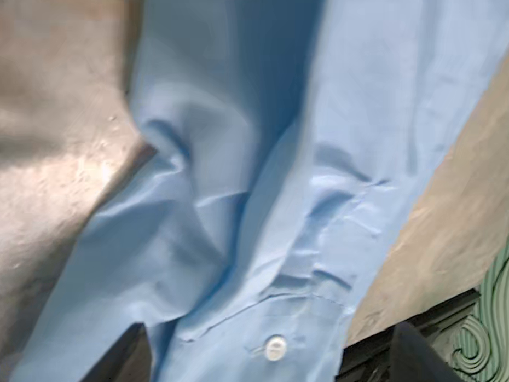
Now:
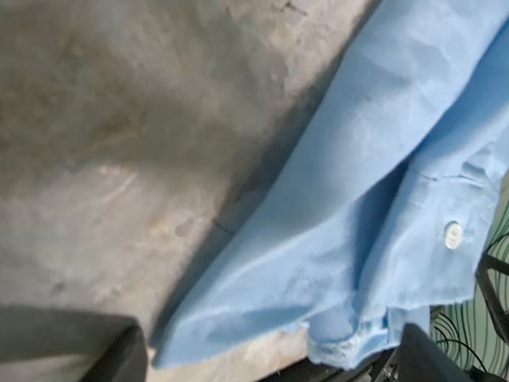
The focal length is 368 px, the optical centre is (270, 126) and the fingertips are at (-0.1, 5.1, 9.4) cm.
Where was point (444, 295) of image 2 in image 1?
out of view
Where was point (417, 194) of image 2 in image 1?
[177, 353]
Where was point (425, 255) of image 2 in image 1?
[230, 378]
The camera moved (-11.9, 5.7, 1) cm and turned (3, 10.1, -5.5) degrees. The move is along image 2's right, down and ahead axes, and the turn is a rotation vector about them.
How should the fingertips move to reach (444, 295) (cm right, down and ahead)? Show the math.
Match in image 1: out of view, so can't triangulate
Depth by eye ≈ 15.1 cm
Right of the camera ≈ 7.1 cm
Down from the camera ≈ 6.5 cm
Offset = (right, down, depth) − fingertips = (7.1, 6.5, 15.1) − (-0.1, 5.1, 9.4) = (7.2, 1.4, 5.7) cm
Would the fingertips close on that exact spot? no
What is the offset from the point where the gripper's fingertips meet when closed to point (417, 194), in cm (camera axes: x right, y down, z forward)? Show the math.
Match in image 1: (177, 353)
Lens distortion: small
With the camera's turn undone = (177, 353) rotated by (-3, -10.1, 5.5) degrees = (74, 384)
Disparity in x = 74 − 417 = -343 px
Pixels from centre = 74 − 270 = -196 px
Depth = (focal length × move right − pixels from centre × move ahead) ÷ disparity = (368 × (-11.9) − (-196) × 1) ÷ (-343) = (-4379.2 − (-196)) ÷ (-343) = -4183.2 ÷ (-343) = 12.2 cm
Right of the camera ≈ 4.9 cm
Down from the camera ≈ 2.1 cm
Offset = (right, down, depth) − fingertips = (4.9, 2.1, 12.2) − (-0.1, 5.1, 9.4) = (5.0, -3.0, 2.8) cm
Would the fingertips close on that exact spot? no
